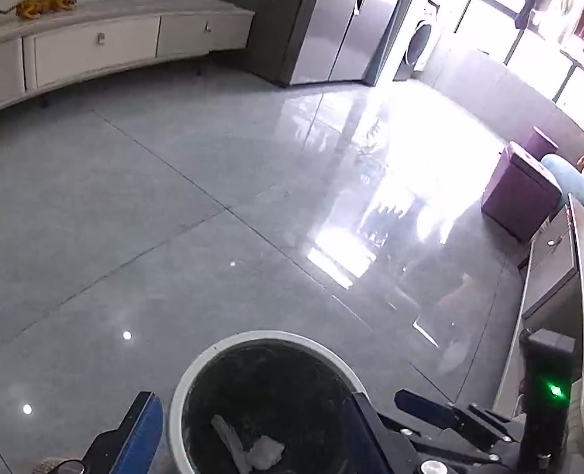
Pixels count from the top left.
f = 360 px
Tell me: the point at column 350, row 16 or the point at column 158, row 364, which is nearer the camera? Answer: point at column 158, row 364
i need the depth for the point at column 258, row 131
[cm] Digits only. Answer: 138.8
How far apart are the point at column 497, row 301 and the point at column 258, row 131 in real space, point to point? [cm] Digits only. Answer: 108.9
